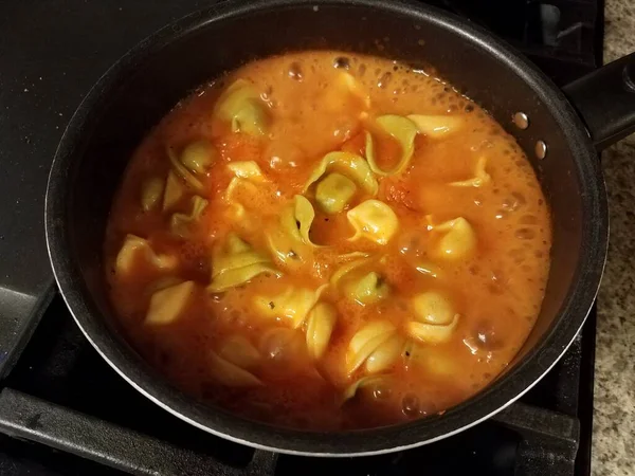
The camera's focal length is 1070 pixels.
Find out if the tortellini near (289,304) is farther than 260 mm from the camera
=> Yes
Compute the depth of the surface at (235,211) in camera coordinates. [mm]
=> 516 mm
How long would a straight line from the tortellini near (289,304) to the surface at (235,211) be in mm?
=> 57 mm
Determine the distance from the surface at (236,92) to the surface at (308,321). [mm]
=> 135 mm
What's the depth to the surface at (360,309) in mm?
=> 491 mm
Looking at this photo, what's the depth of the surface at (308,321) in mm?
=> 484 mm
